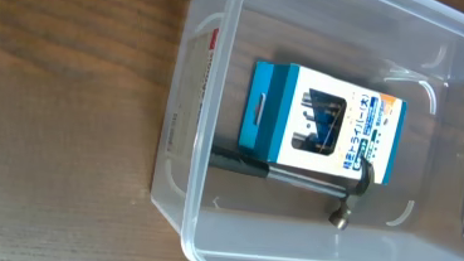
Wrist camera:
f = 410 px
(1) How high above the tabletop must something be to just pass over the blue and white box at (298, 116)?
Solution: 0.034 metres
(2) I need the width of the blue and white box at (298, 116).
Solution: 0.074 metres
